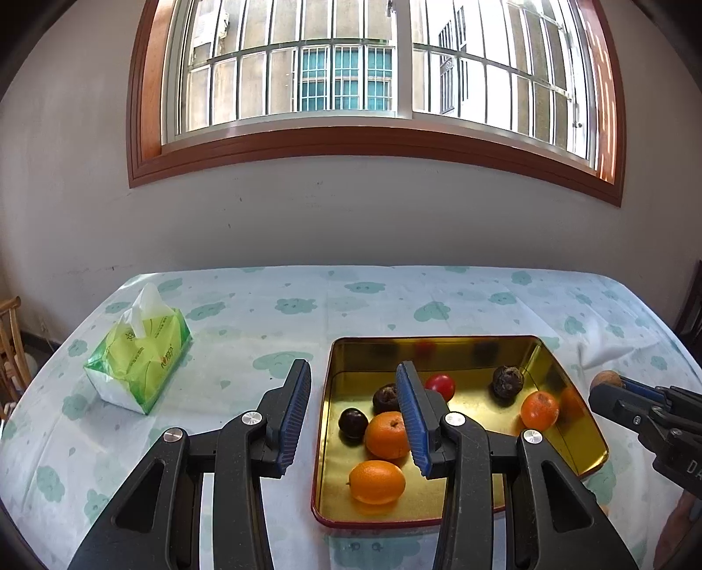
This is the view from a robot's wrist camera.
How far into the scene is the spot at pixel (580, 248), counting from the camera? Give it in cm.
61.3 centimeters

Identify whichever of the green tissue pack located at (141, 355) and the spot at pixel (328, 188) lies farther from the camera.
the spot at pixel (328, 188)

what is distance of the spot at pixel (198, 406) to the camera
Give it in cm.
22.9 centimeters

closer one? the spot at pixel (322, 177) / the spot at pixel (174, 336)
the spot at pixel (174, 336)

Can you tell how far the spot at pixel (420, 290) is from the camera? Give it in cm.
45.0 centimeters

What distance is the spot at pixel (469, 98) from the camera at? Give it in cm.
61.7 centimeters

